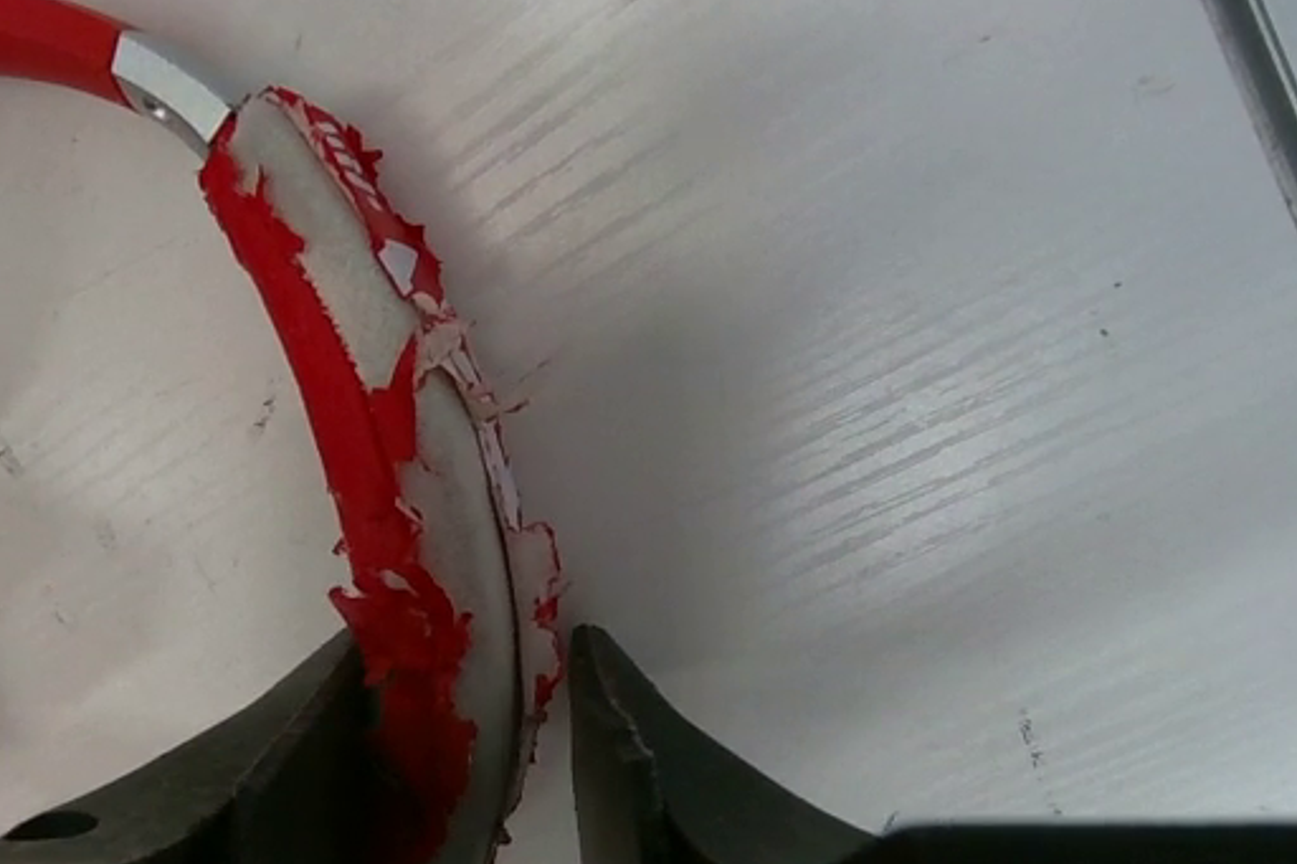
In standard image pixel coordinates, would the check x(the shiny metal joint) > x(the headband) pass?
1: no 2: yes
1
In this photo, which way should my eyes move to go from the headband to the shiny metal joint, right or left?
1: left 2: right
1
